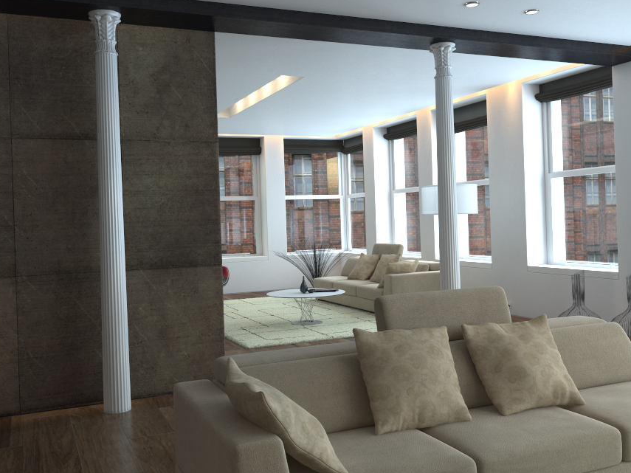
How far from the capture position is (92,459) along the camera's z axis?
380 centimetres

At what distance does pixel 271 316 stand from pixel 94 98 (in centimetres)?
489

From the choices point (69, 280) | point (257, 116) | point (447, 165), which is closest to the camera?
point (69, 280)

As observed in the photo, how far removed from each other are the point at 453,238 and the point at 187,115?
8.40ft

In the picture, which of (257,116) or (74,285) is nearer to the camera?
(74,285)

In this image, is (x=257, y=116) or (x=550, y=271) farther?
(x=257, y=116)

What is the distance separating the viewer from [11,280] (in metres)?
4.71

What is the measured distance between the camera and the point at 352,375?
3066 mm

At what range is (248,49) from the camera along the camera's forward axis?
624 centimetres

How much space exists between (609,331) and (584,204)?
4522 millimetres

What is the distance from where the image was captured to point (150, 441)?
408 cm

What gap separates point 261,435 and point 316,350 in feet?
3.10

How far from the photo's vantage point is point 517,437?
2.82 m

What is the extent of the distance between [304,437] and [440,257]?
12.4 feet

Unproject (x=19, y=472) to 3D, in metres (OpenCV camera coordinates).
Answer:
(-1.63, 1.30, 3.62)

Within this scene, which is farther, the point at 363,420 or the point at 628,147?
the point at 628,147

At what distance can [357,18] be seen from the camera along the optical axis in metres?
5.34

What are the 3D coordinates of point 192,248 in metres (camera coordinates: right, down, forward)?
(-0.99, 0.09, 5.24)

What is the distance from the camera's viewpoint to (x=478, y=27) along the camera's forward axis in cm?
576

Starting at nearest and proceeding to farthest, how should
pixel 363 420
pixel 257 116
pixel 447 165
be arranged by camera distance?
pixel 363 420 < pixel 447 165 < pixel 257 116

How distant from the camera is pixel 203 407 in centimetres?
268

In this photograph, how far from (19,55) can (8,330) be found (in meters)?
1.99

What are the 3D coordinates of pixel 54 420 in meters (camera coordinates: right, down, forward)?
(-1.82, 1.28, 4.59)
